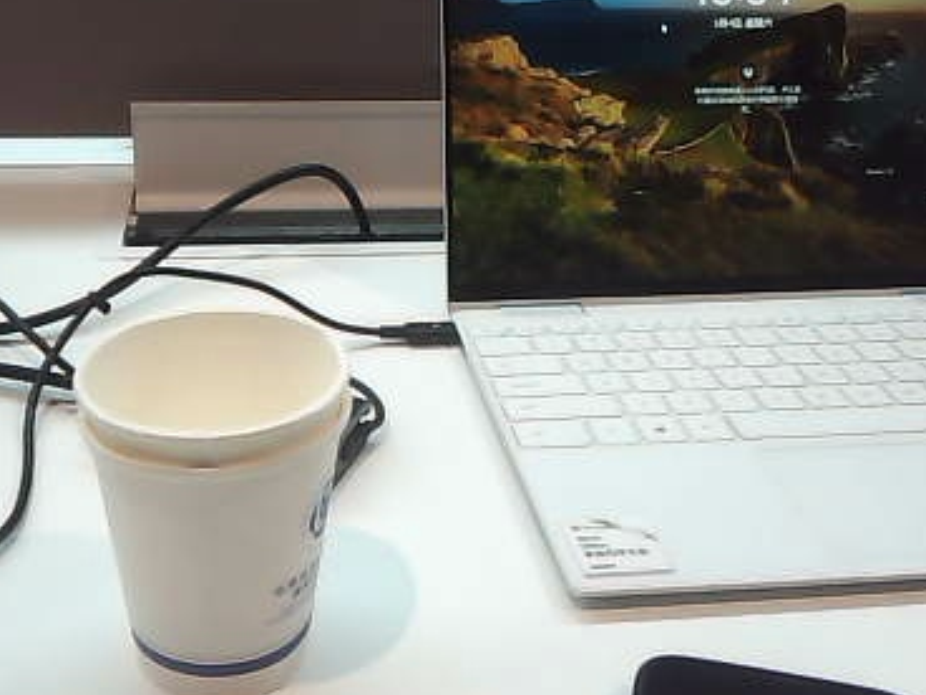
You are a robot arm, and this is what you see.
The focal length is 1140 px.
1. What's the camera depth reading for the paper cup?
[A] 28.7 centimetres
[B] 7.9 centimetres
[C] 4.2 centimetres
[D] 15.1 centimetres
A
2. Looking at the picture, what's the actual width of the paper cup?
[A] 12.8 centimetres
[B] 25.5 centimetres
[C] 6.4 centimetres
C
